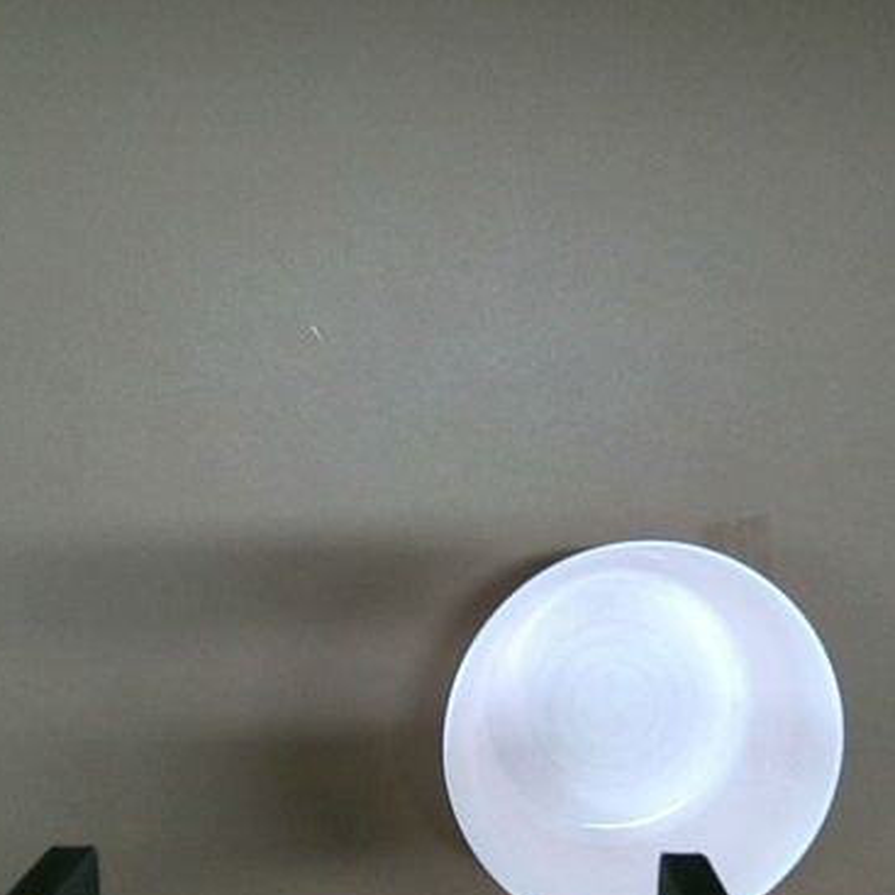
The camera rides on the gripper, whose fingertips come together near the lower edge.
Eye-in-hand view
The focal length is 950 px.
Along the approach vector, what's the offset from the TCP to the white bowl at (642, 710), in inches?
~6.2 inches

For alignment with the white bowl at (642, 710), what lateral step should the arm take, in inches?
3.1 inches right

